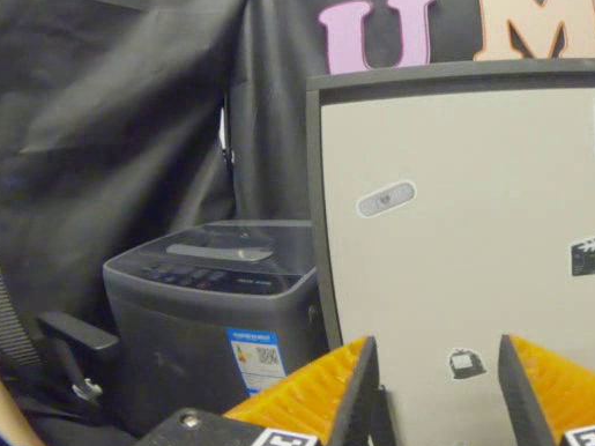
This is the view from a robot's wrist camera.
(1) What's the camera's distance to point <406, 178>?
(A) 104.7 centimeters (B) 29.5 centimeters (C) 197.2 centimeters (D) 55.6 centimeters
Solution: B
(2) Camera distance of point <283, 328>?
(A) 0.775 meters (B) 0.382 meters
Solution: B
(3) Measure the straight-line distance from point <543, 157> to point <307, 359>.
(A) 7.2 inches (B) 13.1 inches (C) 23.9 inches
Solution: B
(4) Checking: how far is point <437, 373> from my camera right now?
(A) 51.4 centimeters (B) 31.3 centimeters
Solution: B
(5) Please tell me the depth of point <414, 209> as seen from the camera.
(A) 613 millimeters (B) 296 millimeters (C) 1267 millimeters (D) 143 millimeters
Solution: B
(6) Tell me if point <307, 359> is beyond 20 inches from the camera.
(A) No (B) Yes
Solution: A
